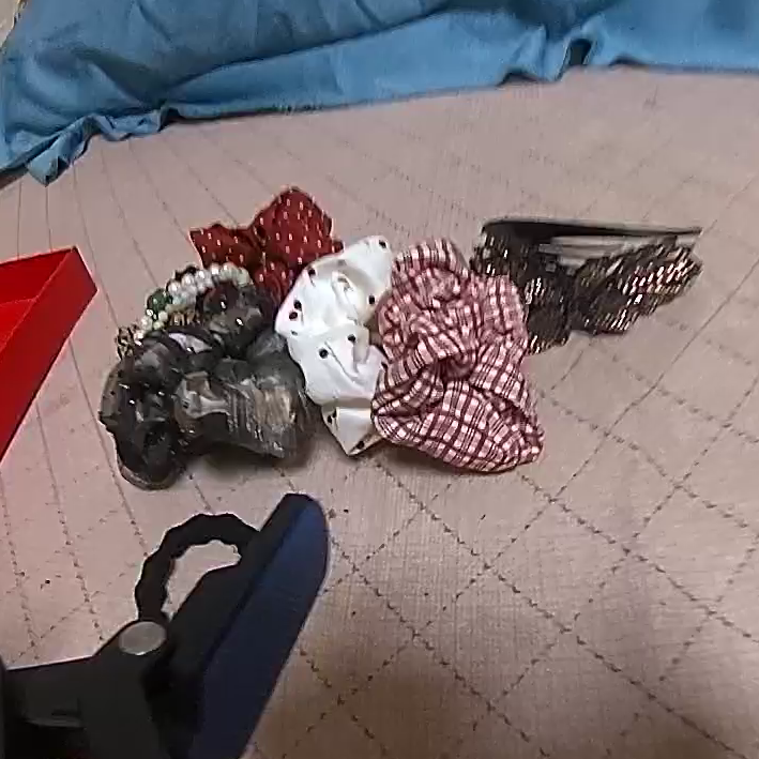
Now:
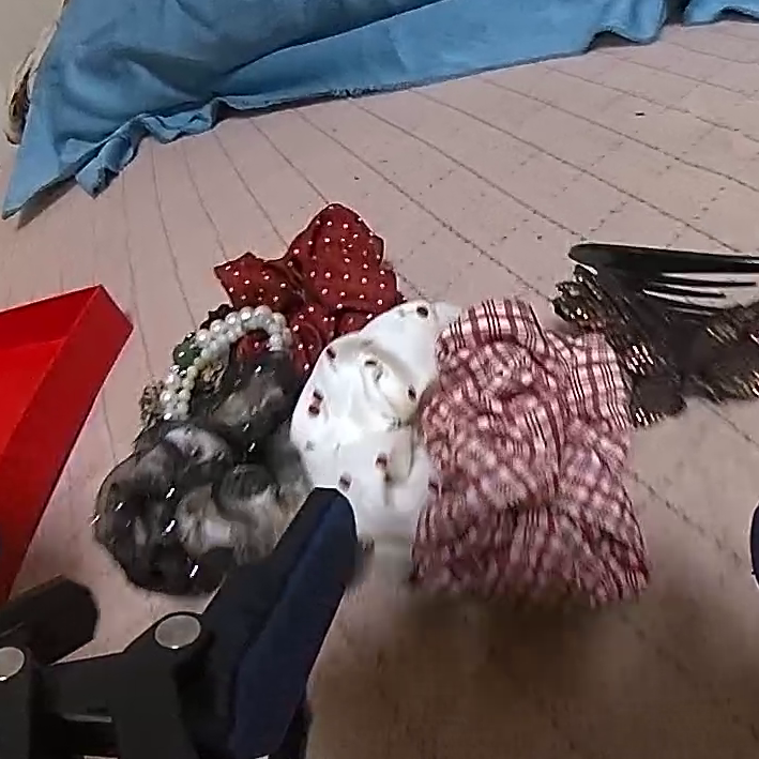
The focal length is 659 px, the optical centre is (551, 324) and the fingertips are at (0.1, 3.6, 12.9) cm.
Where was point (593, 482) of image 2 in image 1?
[501, 365]
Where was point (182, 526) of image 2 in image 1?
[182, 399]
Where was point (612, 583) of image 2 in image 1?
[514, 442]
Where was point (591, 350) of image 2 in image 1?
[499, 285]
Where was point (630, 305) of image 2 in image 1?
[528, 258]
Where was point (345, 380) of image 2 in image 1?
[320, 292]
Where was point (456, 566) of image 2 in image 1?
[400, 416]
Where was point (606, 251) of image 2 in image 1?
[510, 225]
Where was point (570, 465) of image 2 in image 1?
[484, 354]
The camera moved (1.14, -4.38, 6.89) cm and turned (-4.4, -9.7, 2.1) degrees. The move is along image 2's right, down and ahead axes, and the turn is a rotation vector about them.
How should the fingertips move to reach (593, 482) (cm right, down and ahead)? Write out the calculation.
In image 1: (501, 365)
Lens distortion: small
Without the rotation = (501, 365) rotated by (4.4, 9.7, -2.1) degrees = (613, 314)
Shift in y = 314 - 482 = -168 px
Pixels from centre = 314 - 324 = -10 px
Depth = (focal length * move down - pixels from centre * move ahead) / shift = (659 * (-4.38) - (-10) * 6.89) / (-168) = (-2886.42 - (-68.9)) / (-168) = -2817.52 / (-168) = 16.8 cm
Right of the camera = (x - centre x) * depth / focal length = (593 - 551) * 16.8 / 659 = 1.1 cm
Down from the camera = (y - centre y) * depth / focal length = (482 - 324) * 16.8 / 659 = 4.0 cm
Offset = (right, down, depth) - fingertips = (1.1, 4.0, 16.8) - (0.1, 3.6, 12.9) = (1.0, 0.4, 3.9) cm
Between the fingers? no
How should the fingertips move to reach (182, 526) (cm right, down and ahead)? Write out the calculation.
In image 1: (182, 399)
Lens distortion: too large to triangulate
Depth by eye ≈ 16.4 cm
Right of the camera ≈ -10.8 cm
Down from the camera ≈ 5.9 cm
Offset = (right, down, depth) - fingertips = (-10.8, 5.9, 16.4) - (0.1, 3.6, 12.9) = (-10.9, 2.3, 3.5) cm
Between the fingers? no
